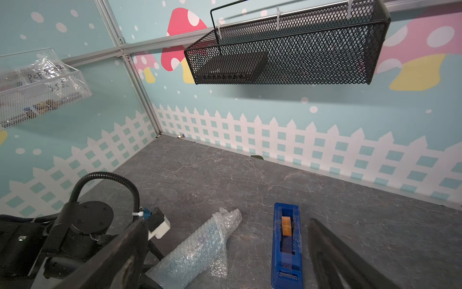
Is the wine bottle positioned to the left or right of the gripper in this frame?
left
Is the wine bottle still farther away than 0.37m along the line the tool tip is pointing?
no
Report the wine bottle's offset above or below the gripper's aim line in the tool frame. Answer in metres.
down: 0.298m
